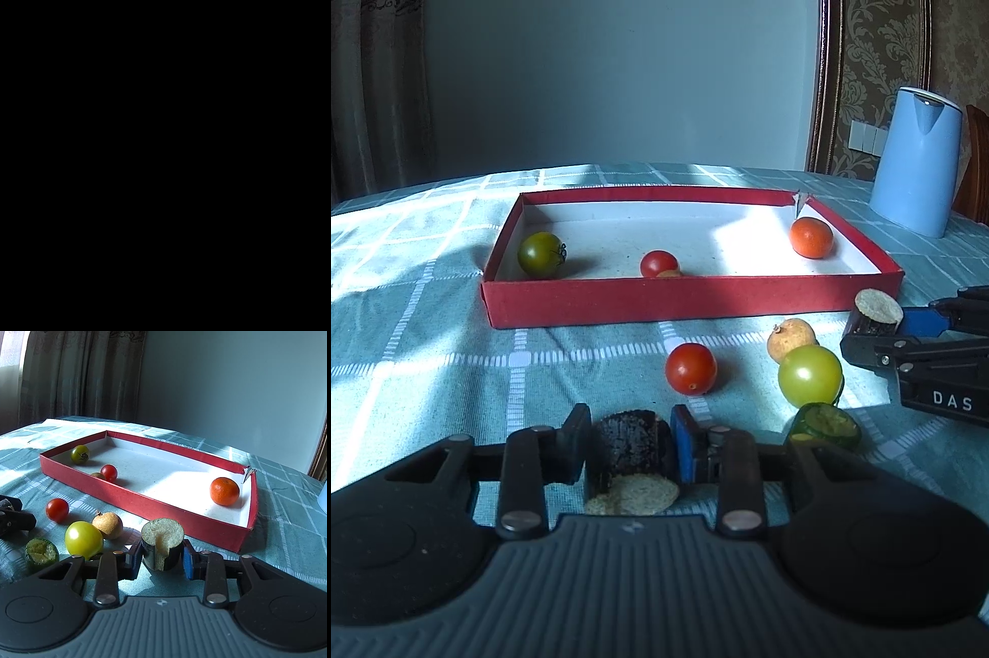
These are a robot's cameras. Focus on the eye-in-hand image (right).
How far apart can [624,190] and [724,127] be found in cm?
82.7

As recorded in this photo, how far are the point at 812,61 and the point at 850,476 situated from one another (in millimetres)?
1167

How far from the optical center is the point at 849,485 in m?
0.067

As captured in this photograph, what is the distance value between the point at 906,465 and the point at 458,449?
0.193 m

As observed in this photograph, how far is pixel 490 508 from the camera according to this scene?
12.5 cm

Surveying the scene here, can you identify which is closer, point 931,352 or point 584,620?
point 584,620

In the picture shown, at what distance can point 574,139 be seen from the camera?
103.4 cm

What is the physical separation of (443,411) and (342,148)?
93.7cm

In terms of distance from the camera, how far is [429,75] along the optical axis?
0.855 m

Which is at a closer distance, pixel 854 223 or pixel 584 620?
pixel 584 620

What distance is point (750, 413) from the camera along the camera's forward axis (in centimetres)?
18.5

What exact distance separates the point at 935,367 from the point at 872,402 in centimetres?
6.1

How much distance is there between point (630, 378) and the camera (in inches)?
7.84

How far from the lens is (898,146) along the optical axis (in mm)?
462

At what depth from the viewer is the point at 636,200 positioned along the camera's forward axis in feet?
1.221

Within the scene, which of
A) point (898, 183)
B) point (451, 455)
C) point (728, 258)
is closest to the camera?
point (451, 455)

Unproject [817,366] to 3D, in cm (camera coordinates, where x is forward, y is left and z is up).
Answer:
(17.4, -7.8, -1.8)

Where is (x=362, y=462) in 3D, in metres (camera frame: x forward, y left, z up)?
(0.129, 0.139, -0.065)

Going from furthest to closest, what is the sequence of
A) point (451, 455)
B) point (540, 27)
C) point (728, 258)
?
point (540, 27) > point (728, 258) > point (451, 455)

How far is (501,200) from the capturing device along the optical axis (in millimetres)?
415

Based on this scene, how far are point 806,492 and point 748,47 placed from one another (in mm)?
1182

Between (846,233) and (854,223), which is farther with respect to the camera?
(854,223)

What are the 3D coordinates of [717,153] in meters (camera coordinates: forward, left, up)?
(1.059, -0.182, 0.534)
